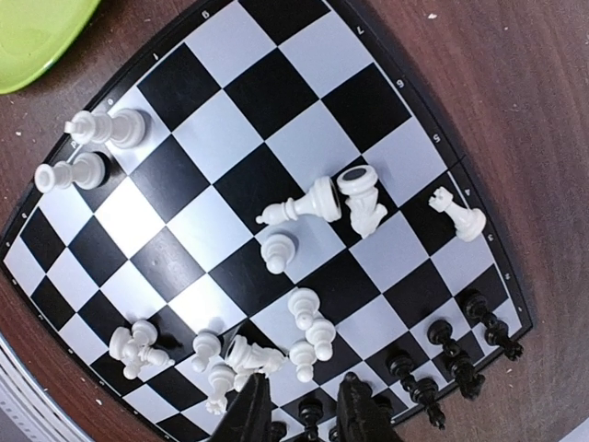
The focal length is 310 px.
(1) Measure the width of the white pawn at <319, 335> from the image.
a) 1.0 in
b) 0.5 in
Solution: b) 0.5 in
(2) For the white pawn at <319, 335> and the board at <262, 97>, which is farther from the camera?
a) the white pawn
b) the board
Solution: a) the white pawn
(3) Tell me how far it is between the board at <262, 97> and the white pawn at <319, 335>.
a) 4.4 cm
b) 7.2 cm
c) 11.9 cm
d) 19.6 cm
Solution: c) 11.9 cm
